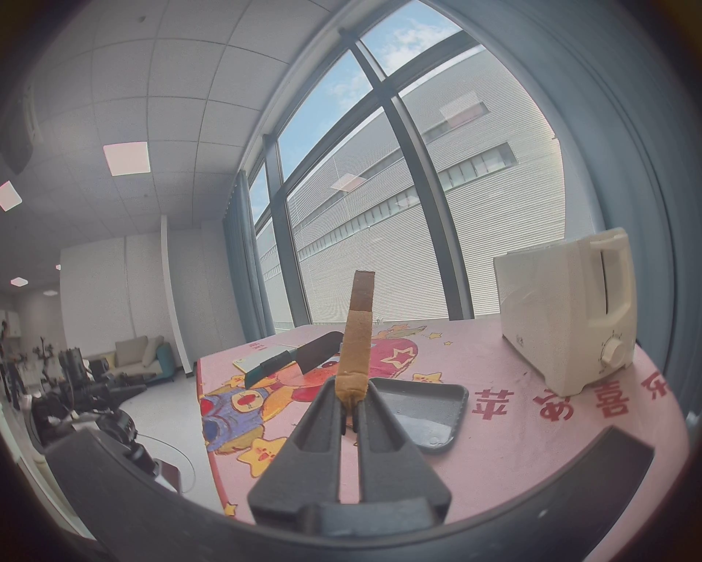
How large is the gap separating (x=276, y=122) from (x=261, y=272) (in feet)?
5.925

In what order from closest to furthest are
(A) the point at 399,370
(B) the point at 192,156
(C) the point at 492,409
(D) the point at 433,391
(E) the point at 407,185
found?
(C) the point at 492,409 → (D) the point at 433,391 → (A) the point at 399,370 → (E) the point at 407,185 → (B) the point at 192,156

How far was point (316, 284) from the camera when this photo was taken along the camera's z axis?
5.485ft

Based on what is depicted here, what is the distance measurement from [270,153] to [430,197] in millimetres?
1979

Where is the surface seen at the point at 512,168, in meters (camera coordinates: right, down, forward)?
(0.663, -0.459, 0.557)

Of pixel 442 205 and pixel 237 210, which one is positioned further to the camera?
pixel 237 210

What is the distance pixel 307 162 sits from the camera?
1383 millimetres

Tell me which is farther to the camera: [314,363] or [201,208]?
[201,208]

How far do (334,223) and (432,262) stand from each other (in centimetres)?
77.1

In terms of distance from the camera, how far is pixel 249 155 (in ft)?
6.624

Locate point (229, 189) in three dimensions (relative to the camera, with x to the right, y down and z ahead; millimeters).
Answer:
(-1946, -1461, 2542)

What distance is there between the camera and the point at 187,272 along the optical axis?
9.340 ft

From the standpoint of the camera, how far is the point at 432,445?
0.135 m

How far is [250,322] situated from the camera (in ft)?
7.630

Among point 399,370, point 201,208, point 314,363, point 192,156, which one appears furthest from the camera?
point 201,208

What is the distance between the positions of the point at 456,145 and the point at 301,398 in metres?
1.087

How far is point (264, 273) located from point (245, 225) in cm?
68.7

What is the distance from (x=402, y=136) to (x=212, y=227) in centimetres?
389.6

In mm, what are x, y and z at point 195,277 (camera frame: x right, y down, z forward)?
(-2891, -53, 2931)

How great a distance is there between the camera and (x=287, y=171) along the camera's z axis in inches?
69.99

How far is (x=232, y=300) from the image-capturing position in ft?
10.780

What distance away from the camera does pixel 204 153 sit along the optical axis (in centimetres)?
168.5

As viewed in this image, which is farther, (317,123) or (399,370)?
(317,123)
